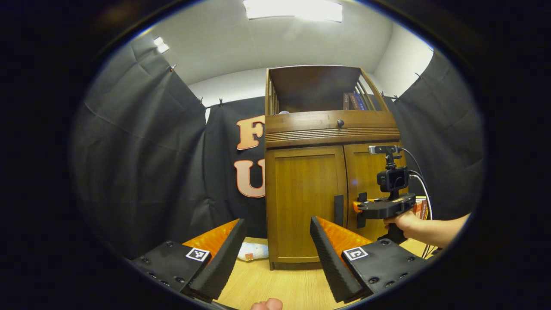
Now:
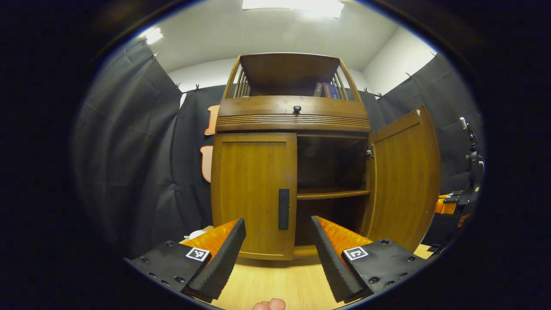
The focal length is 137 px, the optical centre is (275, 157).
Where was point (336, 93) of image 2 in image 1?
[362, 102]
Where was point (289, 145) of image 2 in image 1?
[338, 156]
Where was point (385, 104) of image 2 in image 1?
[402, 106]
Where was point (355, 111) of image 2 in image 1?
[386, 120]
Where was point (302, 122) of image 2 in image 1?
[346, 135]
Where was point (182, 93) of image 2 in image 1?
[206, 108]
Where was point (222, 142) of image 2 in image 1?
[274, 158]
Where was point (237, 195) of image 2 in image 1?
[294, 207]
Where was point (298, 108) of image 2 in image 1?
[340, 122]
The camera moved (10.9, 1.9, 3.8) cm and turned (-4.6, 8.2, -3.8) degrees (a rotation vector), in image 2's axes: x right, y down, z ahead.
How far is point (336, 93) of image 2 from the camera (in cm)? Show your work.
In image 1: (362, 102)
Lens distortion: too large to triangulate
Depth ≈ 66.5 cm
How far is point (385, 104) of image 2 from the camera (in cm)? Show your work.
In image 1: (402, 106)
Lens distortion: too large to triangulate
Depth ≈ 101.4 cm
